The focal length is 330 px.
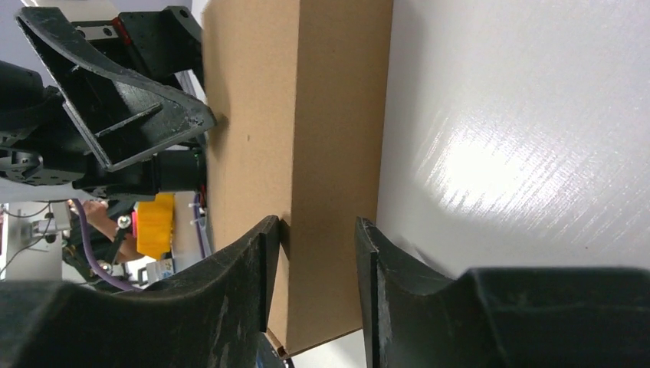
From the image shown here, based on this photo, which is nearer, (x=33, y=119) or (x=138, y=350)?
(x=138, y=350)

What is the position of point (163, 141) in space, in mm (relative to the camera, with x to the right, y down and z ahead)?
(-106, -26, 209)

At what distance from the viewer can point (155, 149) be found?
212 mm

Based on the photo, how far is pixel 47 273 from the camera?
83.2 cm

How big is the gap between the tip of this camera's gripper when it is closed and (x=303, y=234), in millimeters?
9

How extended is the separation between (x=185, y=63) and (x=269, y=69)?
0.168 metres

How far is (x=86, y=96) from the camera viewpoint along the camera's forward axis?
204 mm

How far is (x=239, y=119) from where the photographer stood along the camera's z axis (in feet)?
0.618

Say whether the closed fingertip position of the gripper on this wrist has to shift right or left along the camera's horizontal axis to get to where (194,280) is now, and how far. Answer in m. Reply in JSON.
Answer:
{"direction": "left", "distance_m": 0.026}

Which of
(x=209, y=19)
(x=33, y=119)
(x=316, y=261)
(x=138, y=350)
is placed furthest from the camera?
(x=33, y=119)

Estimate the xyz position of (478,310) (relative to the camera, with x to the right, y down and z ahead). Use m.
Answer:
(0.015, 0.013, 0.033)

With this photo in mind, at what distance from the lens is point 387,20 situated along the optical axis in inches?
5.99

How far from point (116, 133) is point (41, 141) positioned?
148 mm

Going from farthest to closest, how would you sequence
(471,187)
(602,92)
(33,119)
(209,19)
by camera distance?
(33,119), (209,19), (471,187), (602,92)

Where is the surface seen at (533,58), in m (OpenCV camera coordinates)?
(0.063, -0.039, 0.103)

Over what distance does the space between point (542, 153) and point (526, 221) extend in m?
0.022

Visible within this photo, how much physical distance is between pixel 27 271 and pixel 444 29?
104.4 centimetres

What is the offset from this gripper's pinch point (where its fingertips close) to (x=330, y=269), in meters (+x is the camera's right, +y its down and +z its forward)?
(0.006, 0.021, 0.003)

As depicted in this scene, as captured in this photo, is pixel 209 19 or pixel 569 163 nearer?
pixel 569 163

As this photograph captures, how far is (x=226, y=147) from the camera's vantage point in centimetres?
21.1

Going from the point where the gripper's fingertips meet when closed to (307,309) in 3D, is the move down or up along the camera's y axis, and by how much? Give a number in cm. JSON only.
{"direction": "down", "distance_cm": 3.8}

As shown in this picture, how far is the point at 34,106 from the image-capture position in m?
0.254

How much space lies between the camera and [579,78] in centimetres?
9.2

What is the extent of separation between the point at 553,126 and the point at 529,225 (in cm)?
3.1

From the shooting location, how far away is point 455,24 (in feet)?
0.412

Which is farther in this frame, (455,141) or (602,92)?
(455,141)

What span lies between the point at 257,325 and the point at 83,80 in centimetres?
19.8
